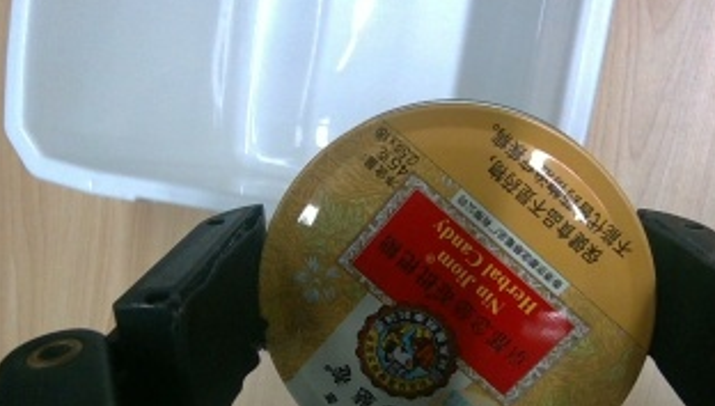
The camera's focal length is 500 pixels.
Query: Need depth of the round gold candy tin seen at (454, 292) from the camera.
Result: That's 8.2 centimeters.
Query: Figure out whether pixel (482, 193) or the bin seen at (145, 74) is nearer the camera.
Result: Pixel (482, 193), it seems.
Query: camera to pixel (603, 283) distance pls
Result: Roughly 7.9 centimeters from the viewpoint.
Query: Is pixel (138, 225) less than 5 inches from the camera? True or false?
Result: false
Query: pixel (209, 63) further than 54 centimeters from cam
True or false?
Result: false
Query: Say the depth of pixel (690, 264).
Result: It's about 7.4 centimeters away.
